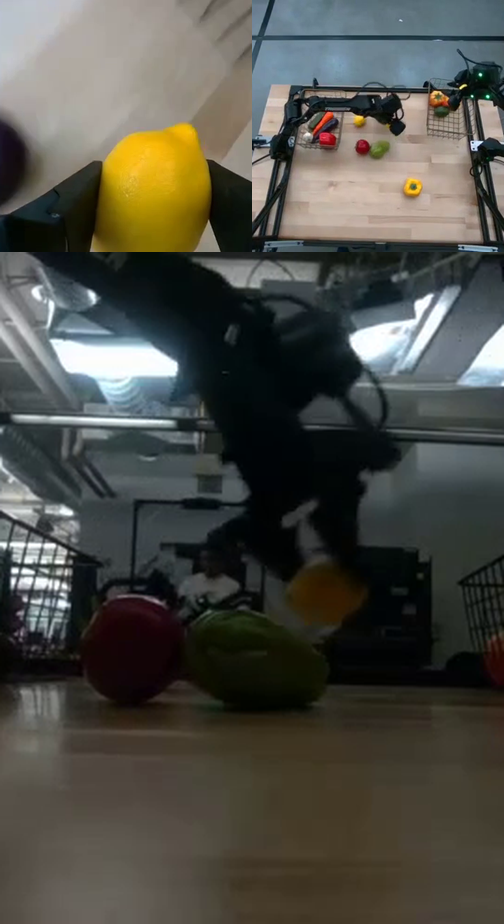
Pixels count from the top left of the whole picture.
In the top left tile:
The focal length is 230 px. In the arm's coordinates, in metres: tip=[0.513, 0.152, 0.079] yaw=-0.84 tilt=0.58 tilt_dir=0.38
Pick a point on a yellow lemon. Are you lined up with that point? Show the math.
Yellow lemon: at (154, 187)
Spot straight below the gripper: (152, 173)
Error right in the picture ≈ -0.009 m
Error up in the picture ≈ -0.005 m
Picture right, in the arm's axes = (cos(yaw), sin(yaw)) = (cos(-0.84), sin(-0.84)) = (0.667, -0.745)
Picture up, in the arm's axes = (-sin(yaw), cos(yaw)) = (0.745, 0.667)
Move = error right * picture right + error up * picture up = -0.009 * (0.667, -0.745) + (-0.005) * (0.745, 0.667) = (-0.010, 0.003) m
Goal = tip + move = (0.513, 0.152) + (-0.010, 0.003) = (0.503, 0.155) m
Length of the move = sqrt((-0.010)^2 + 0.003^2) = 0.010 m
Lined up (within 0.02 m)? 0.010 < 0.02, so yes
